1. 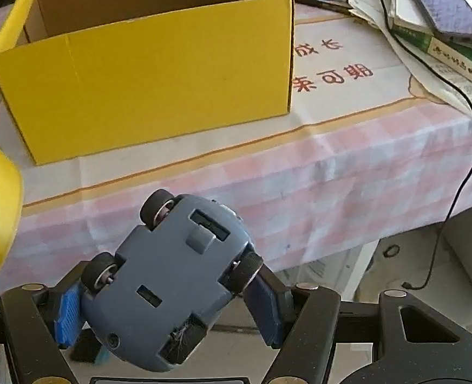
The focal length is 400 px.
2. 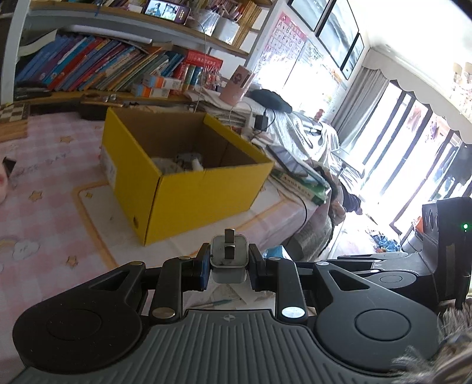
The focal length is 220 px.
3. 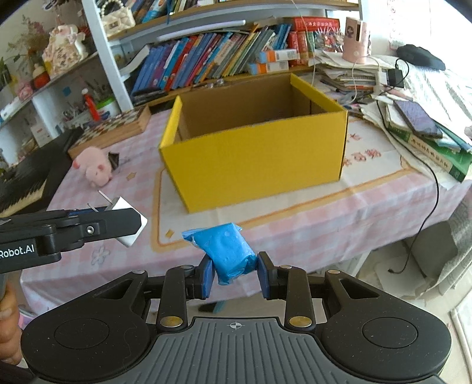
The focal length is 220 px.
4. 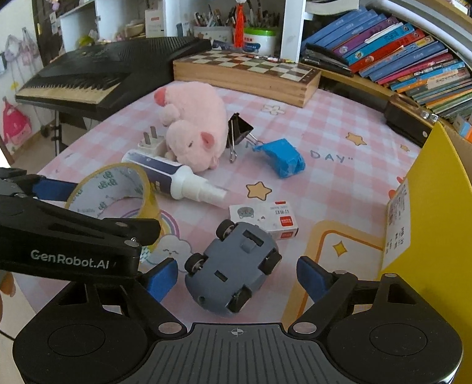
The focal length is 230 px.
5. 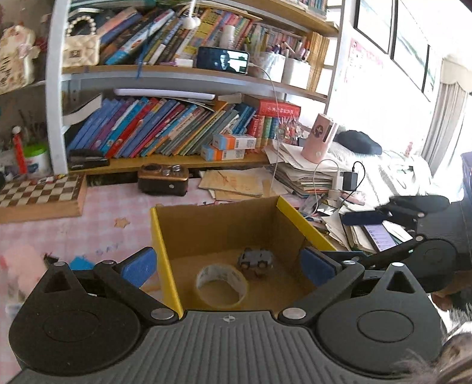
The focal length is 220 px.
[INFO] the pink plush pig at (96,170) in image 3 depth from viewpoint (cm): 39
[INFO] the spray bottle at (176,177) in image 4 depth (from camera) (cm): 19
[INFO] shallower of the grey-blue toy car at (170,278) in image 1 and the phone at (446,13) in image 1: grey-blue toy car
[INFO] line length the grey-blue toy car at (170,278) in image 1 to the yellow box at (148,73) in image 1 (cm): 22
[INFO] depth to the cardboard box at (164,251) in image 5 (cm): 24
